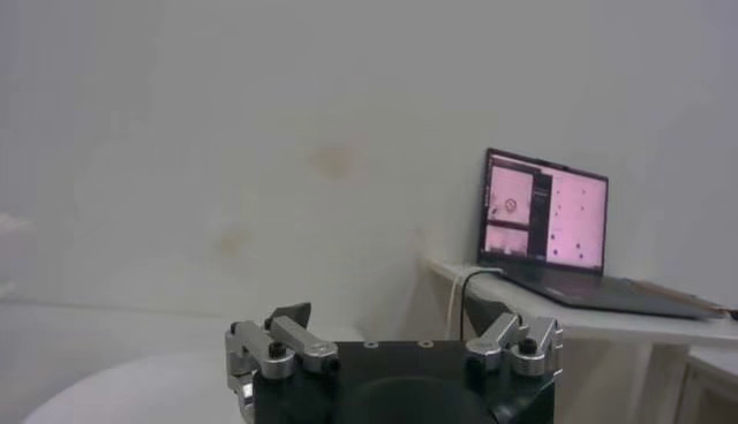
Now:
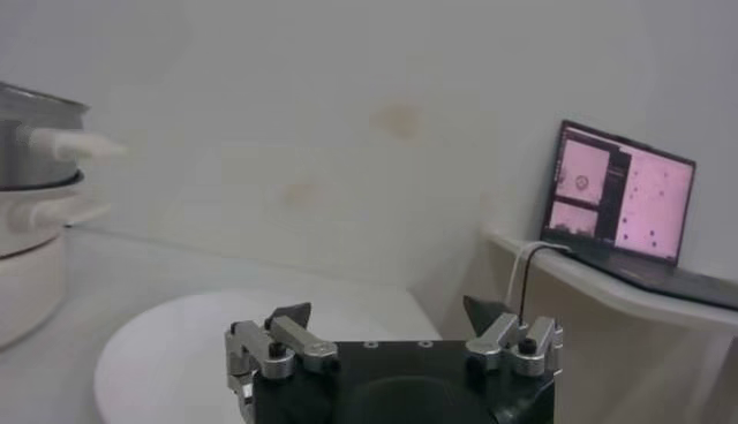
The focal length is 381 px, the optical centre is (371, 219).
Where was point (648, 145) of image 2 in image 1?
[565, 166]
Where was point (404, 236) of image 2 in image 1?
[346, 273]
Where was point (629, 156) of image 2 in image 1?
[550, 177]
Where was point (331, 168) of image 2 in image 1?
[266, 213]
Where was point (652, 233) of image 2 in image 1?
[578, 246]
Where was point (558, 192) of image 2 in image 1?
[490, 217]
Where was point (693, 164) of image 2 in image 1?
[606, 179]
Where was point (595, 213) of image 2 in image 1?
[526, 233]
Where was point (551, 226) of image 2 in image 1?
[487, 249]
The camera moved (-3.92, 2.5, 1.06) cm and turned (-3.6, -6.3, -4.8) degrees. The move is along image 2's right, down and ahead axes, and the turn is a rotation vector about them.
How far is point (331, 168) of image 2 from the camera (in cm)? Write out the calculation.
In image 1: (266, 213)
Lens distortion: small
Corrected for the turn = (266, 213) rotated by (3.6, 6.3, 4.8) degrees = (311, 183)
Shift in x = 311 - 331 = -20 px
Pixels from centre = 311 - 371 = -60 px
Depth = (focal length * move right - pixels from centre * move ahead) / shift = (381 * (-3.92) - (-60) * 1.06) / (-20) = (-1493.52 - (-63.6)) / (-20) = -1429.92 / (-20) = 71.5 cm
